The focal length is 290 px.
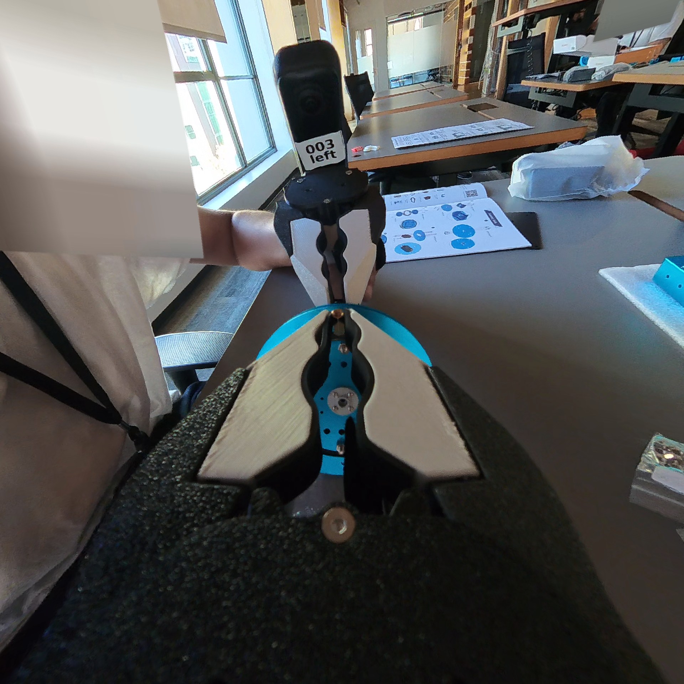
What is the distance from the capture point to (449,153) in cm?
91.1

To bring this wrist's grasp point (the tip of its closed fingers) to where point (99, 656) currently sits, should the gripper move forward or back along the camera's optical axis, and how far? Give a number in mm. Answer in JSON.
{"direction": "back", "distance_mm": 114}

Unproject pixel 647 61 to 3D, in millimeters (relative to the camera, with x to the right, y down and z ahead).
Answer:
(2154, -1978, 2023)

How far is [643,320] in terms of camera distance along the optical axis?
270mm

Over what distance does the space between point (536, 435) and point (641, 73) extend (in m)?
2.267

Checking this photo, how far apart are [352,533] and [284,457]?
2.3 cm

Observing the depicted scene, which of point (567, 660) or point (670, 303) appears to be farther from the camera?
point (670, 303)

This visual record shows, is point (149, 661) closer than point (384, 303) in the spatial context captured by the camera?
Yes

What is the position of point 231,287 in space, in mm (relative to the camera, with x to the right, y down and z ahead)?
(-800, -393, 2076)

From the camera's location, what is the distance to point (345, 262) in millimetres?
202

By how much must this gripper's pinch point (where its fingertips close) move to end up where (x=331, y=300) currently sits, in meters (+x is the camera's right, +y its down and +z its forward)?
(-0.006, -0.012, 0.037)

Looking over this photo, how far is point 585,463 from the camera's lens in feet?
0.621

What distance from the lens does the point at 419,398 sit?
83 millimetres

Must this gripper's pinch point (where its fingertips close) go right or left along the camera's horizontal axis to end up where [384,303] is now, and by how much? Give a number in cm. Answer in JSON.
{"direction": "right", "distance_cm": 5.3}

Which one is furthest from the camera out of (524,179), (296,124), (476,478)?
(524,179)

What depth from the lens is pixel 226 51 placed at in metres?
3.270

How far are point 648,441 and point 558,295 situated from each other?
0.174m

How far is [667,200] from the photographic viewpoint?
432 millimetres

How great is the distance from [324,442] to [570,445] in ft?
0.559

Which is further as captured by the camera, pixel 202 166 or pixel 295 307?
pixel 202 166

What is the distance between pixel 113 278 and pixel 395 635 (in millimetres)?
431

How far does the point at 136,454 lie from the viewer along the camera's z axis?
1.185 ft

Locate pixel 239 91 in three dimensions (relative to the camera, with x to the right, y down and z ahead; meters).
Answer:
(-1.262, -3.074, 3.524)

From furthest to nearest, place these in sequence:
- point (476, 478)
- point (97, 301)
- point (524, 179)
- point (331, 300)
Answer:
point (524, 179) → point (97, 301) → point (331, 300) → point (476, 478)

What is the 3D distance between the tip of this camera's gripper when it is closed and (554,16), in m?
4.575

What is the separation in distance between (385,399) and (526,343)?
0.822 feet

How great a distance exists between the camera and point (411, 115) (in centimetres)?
161.8
